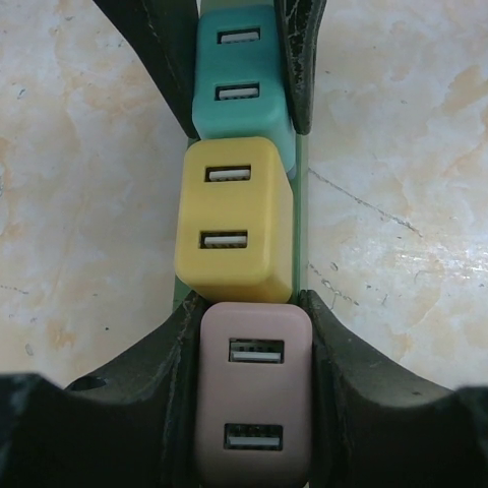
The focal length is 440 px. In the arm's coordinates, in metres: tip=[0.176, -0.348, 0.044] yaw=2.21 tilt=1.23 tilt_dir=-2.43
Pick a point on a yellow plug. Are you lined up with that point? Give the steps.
Yellow plug: at (235, 218)
Spot straight below the gripper: (255, 301)
Error right in the image ≈ 0.005 m, ignoring height (the point only appears left of the landing spot because of the viewpoint)
Error up in the image ≈ 0.010 m
Image right, in the arm's axes = (cos(yaw), sin(yaw)) = (cos(2.21), sin(2.21)) = (-0.597, 0.803)
Image up, in the arm's axes = (-sin(yaw), cos(yaw)) = (-0.803, -0.597)
Move = error right · image right + error up · image up = 0.005 · (-0.597, 0.803) + 0.010 · (-0.803, -0.597) = (-0.011, -0.002) m
Goal = tip + move = (0.176, -0.348) + (-0.011, -0.002) = (0.165, -0.350) m
Length of the move = √((-0.011)² + (-0.002)²) = 0.011 m
Lined up (within 0.02 m)? 0.011 < 0.02, so yes
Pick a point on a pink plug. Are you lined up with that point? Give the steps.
Pink plug: at (254, 390)
Spot straight below the gripper: (255, 301)
Error right in the image ≈ 0.010 m
Error up in the image ≈ -0.031 m
Image right, in the arm's axes = (cos(yaw), sin(yaw)) = (cos(2.21), sin(2.21)) = (-0.597, 0.803)
Image up, in the arm's axes = (-sin(yaw), cos(yaw)) = (-0.803, -0.597)
Move = error right · image right + error up · image up = 0.010 · (-0.597, 0.803) + (-0.031) · (-0.803, -0.597) = (0.019, 0.027) m
Goal = tip + move = (0.176, -0.348) + (0.019, 0.027) = (0.195, -0.321) m
Length of the move = √(0.019² + 0.027²) = 0.033 m
Lined up (within 0.02 m)? 0.033 ≥ 0.02, so no
